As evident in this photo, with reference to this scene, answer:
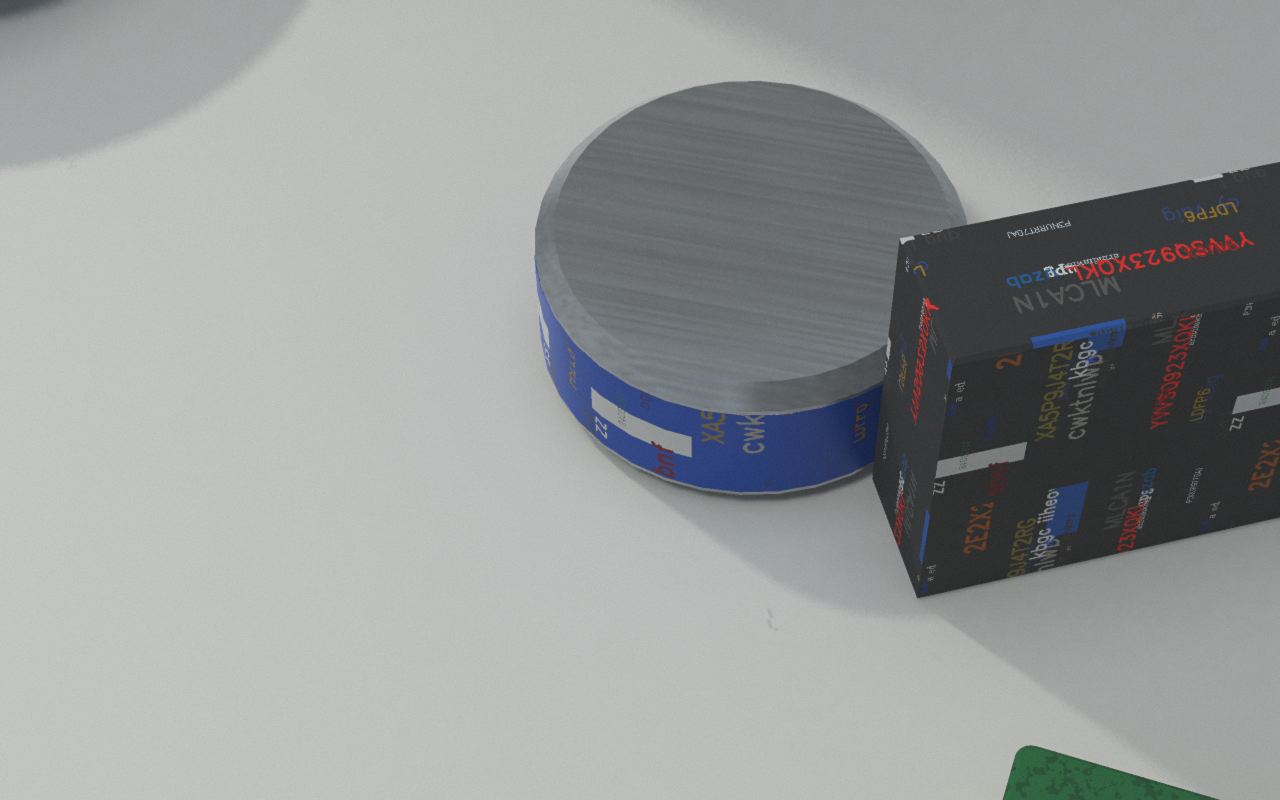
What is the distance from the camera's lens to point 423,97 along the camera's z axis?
1.732 feet

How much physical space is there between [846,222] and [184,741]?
15.9 centimetres

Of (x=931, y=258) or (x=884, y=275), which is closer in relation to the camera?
(x=931, y=258)

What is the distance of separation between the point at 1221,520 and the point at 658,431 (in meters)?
0.109

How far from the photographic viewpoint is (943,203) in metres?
0.460

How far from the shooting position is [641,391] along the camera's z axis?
0.440 m

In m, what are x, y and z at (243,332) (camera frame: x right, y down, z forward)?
(-0.082, -0.014, 0.488)

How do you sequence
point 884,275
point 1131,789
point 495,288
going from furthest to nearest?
1. point 495,288
2. point 884,275
3. point 1131,789

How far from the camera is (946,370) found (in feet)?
1.289

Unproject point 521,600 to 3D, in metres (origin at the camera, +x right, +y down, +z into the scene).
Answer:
(-0.023, 0.038, 0.449)

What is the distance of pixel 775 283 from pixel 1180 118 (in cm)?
12.4

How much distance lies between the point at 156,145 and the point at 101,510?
3.82 inches

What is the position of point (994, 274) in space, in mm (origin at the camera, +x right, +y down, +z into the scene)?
(60, -21, 399)

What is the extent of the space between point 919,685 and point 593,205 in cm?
11.2

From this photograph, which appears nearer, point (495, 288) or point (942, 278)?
point (942, 278)

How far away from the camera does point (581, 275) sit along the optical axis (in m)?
0.451

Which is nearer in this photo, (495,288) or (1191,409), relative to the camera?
(1191,409)

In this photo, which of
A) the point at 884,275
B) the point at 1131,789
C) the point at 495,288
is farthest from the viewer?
the point at 495,288

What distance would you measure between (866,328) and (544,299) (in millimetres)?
63

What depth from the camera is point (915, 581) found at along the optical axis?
44.5 centimetres

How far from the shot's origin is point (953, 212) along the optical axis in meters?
0.460

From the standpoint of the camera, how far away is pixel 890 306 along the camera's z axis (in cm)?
44.5

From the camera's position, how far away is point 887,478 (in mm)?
450
